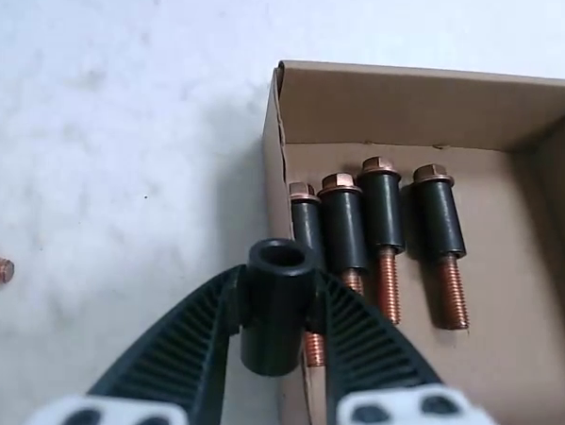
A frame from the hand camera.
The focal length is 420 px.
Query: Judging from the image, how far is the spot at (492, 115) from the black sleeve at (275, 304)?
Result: approximately 15.3 cm
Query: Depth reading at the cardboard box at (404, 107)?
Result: approximately 19.7 cm
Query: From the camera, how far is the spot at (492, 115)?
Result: approximately 20.6 cm
